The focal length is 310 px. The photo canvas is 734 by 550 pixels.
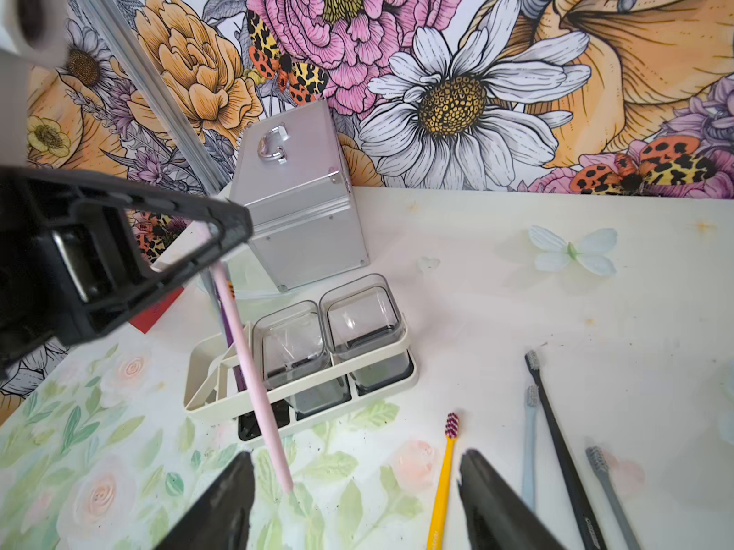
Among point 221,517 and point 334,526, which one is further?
point 334,526

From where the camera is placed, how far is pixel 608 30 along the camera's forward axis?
14.58 inches

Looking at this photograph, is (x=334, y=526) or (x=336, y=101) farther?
(x=336, y=101)

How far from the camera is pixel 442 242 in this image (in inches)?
19.45

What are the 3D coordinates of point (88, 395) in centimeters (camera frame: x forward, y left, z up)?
(47.3, 45.1, -18.1)

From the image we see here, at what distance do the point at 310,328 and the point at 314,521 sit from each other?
180mm

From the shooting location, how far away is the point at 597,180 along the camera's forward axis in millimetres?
492

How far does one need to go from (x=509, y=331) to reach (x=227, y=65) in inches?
25.64

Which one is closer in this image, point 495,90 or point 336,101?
point 495,90

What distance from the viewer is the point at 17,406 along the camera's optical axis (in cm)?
53.4

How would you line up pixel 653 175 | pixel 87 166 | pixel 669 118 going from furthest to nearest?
pixel 87 166, pixel 653 175, pixel 669 118

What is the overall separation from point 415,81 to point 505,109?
0.14 m

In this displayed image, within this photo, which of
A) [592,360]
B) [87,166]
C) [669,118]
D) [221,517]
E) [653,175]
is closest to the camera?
[221,517]

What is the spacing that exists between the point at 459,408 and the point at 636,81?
422 mm

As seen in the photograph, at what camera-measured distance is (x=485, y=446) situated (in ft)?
1.01

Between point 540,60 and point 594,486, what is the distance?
45.0 centimetres

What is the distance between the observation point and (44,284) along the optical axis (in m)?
0.12

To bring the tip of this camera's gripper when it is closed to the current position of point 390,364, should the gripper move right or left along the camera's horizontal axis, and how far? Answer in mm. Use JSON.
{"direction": "right", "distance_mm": 28}

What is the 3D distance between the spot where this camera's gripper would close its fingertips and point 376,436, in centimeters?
26.9

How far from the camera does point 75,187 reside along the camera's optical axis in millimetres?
113

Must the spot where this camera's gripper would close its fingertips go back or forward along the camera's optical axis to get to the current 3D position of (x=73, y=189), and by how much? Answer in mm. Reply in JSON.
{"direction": "forward", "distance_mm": 20}

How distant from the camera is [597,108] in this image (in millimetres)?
425

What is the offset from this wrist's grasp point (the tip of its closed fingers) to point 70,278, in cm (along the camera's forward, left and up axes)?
(2.3, 11.4, 5.3)

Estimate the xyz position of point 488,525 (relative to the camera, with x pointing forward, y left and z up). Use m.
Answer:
(0.074, -0.029, -0.057)

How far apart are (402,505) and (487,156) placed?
0.48 meters

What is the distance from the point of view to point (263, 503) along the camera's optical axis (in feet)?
1.05

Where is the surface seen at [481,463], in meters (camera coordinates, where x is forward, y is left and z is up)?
(0.085, -0.031, -0.049)
